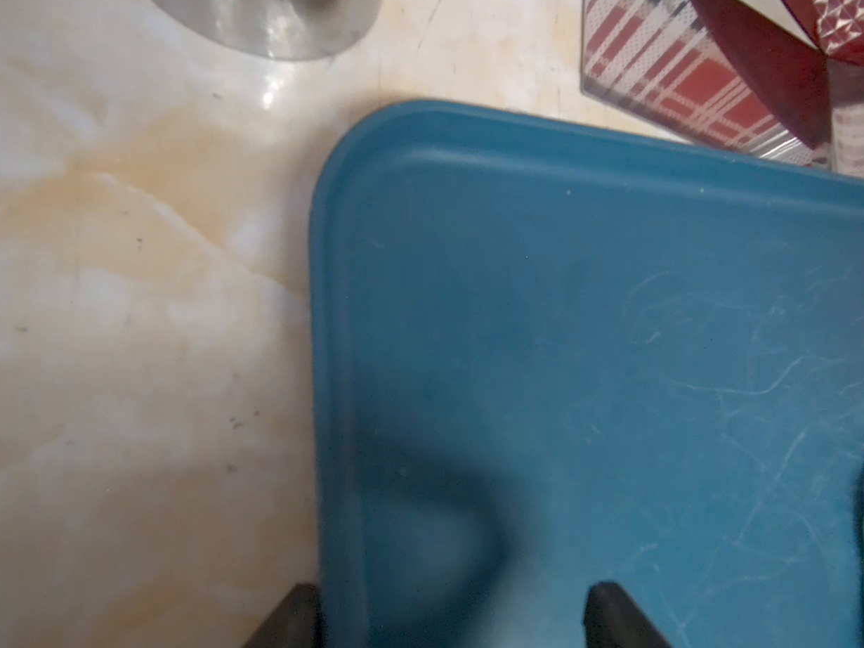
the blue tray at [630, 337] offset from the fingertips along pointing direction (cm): 6
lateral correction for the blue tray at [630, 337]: right
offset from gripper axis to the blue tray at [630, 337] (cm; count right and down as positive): (5, -3)
